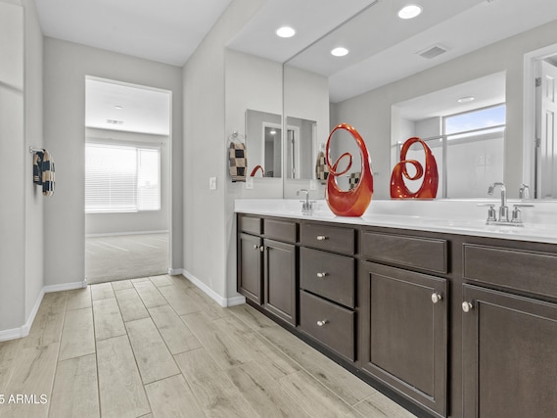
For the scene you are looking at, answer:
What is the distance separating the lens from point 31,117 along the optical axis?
8.58 feet

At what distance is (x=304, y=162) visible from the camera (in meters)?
2.92

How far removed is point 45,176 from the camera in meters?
2.69

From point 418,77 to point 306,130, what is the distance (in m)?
1.16

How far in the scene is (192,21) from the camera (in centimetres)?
297

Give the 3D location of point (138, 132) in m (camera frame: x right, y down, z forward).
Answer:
(-3.44, -1.88, 8.02)

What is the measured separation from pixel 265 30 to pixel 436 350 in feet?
8.02

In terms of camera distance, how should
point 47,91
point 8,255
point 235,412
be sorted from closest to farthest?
point 235,412, point 8,255, point 47,91

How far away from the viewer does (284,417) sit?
4.53 ft

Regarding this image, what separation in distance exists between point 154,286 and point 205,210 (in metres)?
1.01

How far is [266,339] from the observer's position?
2.16 metres

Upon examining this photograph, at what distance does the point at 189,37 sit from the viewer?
3262 millimetres

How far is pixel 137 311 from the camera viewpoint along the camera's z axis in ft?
8.94

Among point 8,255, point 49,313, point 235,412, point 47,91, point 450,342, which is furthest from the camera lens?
point 47,91

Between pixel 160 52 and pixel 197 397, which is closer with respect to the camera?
pixel 197 397

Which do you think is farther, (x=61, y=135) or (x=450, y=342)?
(x=61, y=135)

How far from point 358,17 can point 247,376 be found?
2.38 meters

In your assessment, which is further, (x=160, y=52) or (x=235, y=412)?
(x=160, y=52)

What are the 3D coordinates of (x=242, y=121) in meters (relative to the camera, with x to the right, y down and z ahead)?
(-0.33, -0.79, 2.92)

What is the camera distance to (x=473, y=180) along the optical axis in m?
1.59

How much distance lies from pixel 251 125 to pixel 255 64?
57 centimetres

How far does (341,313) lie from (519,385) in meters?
0.82

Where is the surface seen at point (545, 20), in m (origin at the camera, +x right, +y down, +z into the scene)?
(1.14, -0.80, 1.32)
